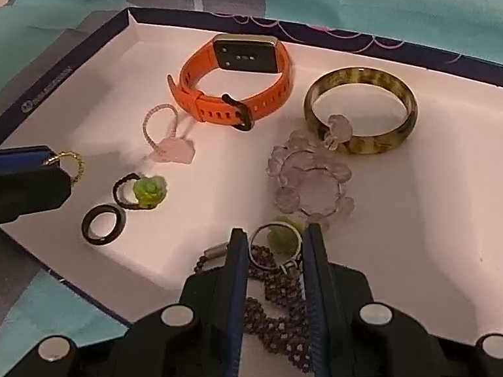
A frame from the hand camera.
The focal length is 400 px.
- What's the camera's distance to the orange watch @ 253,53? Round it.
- about 24 cm
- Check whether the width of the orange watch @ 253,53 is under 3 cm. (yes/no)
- no
